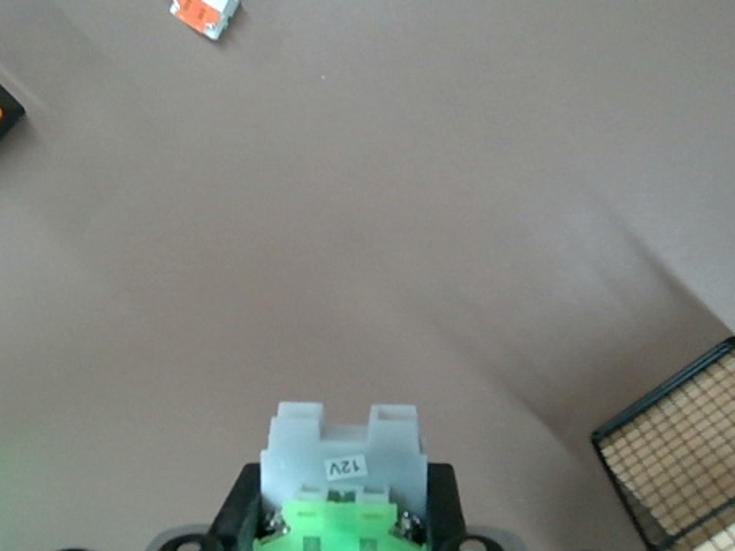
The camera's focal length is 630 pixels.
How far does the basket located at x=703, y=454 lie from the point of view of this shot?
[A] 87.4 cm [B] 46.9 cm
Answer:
[B] 46.9 cm
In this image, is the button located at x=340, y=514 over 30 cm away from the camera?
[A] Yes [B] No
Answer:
[B] No
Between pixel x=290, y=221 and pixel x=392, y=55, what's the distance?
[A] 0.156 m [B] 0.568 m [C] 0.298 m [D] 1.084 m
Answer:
[A] 0.156 m
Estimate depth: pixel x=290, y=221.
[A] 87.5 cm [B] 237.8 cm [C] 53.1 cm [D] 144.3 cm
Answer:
[C] 53.1 cm
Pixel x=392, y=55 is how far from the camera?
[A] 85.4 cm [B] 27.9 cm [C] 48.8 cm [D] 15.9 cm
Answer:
[C] 48.8 cm
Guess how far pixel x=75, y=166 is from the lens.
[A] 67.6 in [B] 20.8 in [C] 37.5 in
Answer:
[B] 20.8 in
